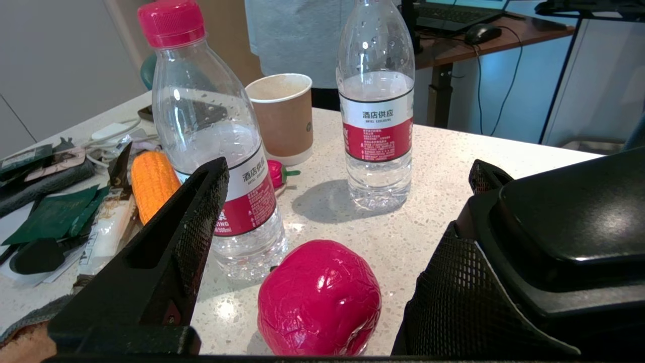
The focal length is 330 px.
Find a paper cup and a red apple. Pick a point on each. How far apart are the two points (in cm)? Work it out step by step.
Paper cup: at (282, 118), depth ≈ 36.9 cm
Red apple: at (320, 297), depth ≈ 18.6 cm
Offset across the image ≈ 14.7 cm
Depth offset = 36.9 − 18.6 = 18.3 cm
Straight-line distance = √(offset across the image² + depth offset²) = √(14.7² + 18.3²) = 23.5 cm
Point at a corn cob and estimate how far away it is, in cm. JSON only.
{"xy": [151, 183], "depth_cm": 33.7}
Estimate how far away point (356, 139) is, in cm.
28.8
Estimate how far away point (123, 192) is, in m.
0.360
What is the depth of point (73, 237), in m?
0.329
